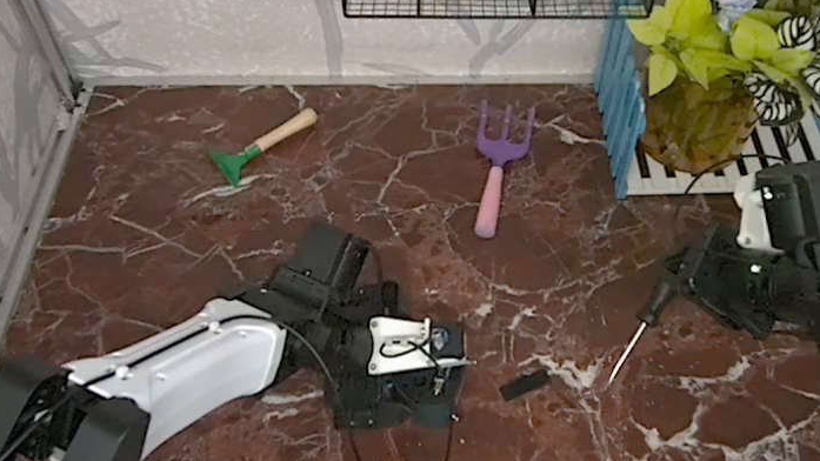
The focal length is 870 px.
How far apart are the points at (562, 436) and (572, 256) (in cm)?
22.6
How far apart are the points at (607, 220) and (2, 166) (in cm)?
77.9
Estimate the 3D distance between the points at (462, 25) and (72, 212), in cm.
56.7
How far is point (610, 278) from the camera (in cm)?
103.1
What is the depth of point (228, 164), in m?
1.136
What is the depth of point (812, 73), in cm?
88.3
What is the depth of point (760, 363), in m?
0.960
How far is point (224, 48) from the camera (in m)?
1.232
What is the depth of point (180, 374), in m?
0.549
